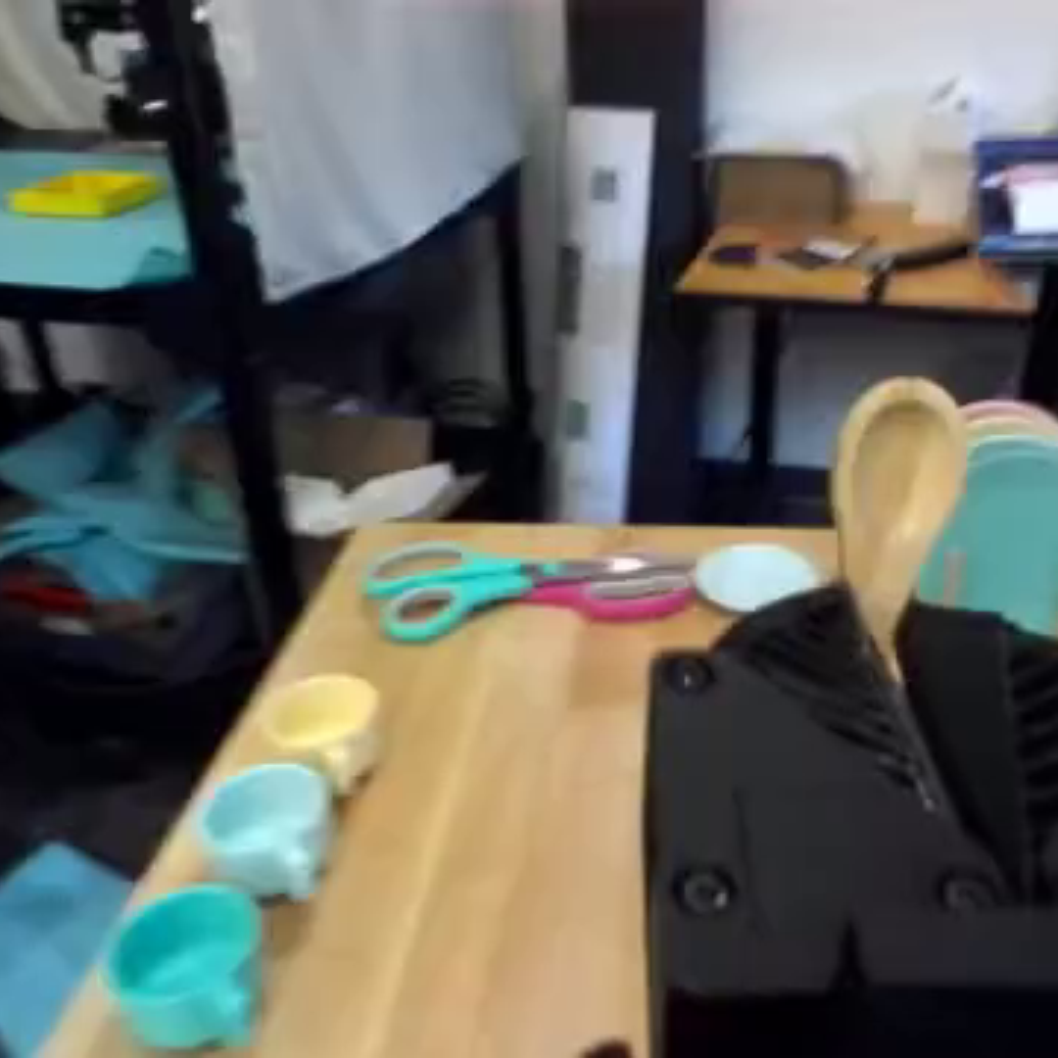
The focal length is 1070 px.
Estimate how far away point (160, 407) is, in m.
2.120
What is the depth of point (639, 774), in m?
0.548
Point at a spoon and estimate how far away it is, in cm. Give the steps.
Location: (900, 509)
Endpoints: (829, 485), (939, 532)
Apparent size = √((939 - 829)² + (532 - 485)²) = 120 px
Physical size ≈ 2.2 cm
Depth = focal length · physical size / apparent size = 1070 · 2.2 / 120 = 19.6 cm
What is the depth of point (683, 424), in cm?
235.3
